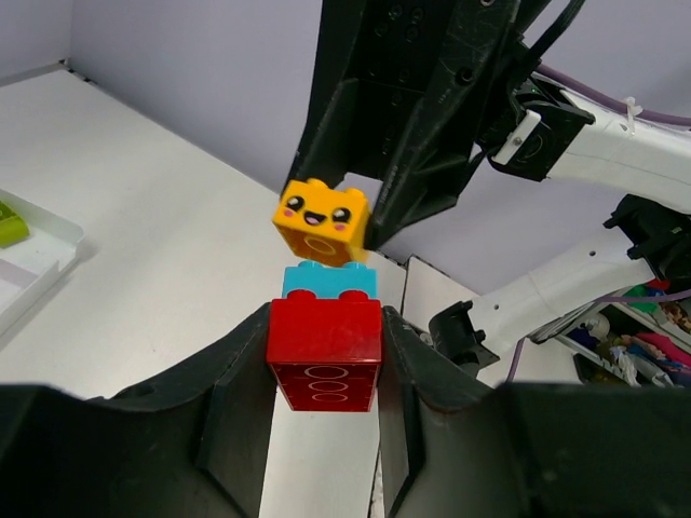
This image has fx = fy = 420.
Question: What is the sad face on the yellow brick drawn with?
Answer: The face is smiling, not sad.

Question: What's the camera depth reading for pixel (471,201)?
Answer: About 755 mm from the camera.

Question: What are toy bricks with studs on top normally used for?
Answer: Snapping together to build things.

Question: depth from camera for pixel (334,296)
Answer: 133 mm.

Question: Which is nearest the camera out of the cyan brick at (329,280) and the red brick at (324,357)?
Answer: The closer one is the red brick.

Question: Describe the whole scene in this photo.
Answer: A black gripper in the foreground holds a red toy brick, with a cyan brick attached to it, above a white table. Another black gripper holds a yellow brick with a cute face just beyond them. A white tray with a green object sits on the left, white robot arm parts are on the right, and a cluttered shelf of colourful items is visible at the far right.

